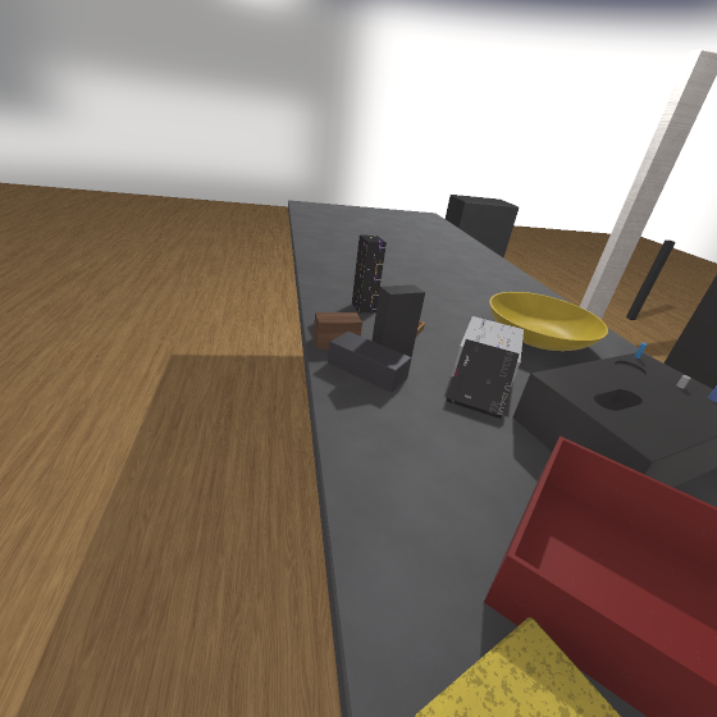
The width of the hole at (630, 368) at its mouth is 0.034 m.
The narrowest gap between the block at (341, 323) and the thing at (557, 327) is 0.219 m.
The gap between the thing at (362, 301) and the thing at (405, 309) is 0.122 m.
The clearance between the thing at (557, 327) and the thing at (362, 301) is 0.178 m.
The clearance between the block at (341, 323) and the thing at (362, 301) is 0.085 m.
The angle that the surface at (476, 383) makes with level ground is 38 deg.
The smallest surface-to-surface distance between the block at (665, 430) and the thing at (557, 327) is 0.063 m.
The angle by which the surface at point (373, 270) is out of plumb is 0 deg.
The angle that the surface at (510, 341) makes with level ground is 0 deg.
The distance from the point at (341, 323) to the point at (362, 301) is 0.129 m.
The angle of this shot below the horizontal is 31 deg.
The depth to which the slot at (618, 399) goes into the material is 0.017 m.
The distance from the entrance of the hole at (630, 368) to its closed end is 0.003 m.
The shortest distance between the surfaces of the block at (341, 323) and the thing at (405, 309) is 0.020 m.
